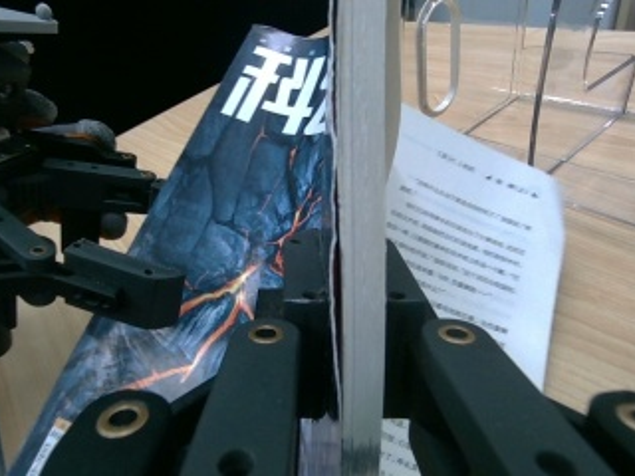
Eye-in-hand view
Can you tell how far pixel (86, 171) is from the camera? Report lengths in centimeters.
19 cm.

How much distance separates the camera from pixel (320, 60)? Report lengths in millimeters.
The depth is 200 mm.

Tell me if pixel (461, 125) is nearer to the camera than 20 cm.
no

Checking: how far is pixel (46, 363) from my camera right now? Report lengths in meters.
That's 0.27 m.

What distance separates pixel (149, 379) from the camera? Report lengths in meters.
That's 0.14 m.

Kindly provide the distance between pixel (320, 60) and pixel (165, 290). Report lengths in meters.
The distance is about 0.13 m.

